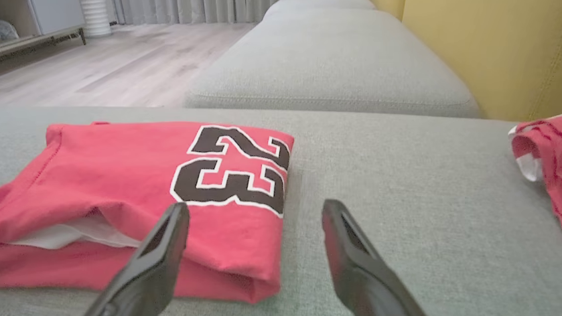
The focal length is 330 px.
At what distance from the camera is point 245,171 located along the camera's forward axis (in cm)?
21.5

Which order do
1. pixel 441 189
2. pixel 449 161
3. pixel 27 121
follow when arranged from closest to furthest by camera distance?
1. pixel 441 189
2. pixel 449 161
3. pixel 27 121

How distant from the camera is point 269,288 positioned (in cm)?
16.8

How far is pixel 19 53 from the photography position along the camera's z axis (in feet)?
8.135

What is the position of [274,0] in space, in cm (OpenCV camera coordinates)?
(-7.4, -155.5, 339.6)

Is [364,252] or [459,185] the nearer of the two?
[364,252]

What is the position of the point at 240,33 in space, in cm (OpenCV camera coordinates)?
(-36.5, -109.6, 298.0)

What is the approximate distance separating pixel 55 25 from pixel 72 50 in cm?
22.1

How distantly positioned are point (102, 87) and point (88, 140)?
171.7cm

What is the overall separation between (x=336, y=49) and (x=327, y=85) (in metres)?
0.182

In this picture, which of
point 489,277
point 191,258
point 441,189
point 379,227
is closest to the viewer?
point 191,258

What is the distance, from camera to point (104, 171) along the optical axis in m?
0.224

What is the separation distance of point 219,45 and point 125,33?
1209mm

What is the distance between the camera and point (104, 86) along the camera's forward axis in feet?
5.755

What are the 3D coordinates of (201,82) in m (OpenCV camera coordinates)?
(-0.157, -0.148, 0.652)

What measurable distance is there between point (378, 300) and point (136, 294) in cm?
5.3

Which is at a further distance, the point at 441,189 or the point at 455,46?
the point at 455,46

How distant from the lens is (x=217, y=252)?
0.550ft

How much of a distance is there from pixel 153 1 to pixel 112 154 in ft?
12.619

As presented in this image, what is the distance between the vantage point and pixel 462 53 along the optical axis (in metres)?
0.761

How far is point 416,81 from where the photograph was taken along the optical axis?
616 millimetres

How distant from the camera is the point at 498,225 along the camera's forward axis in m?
0.234

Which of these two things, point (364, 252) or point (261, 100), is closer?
point (364, 252)
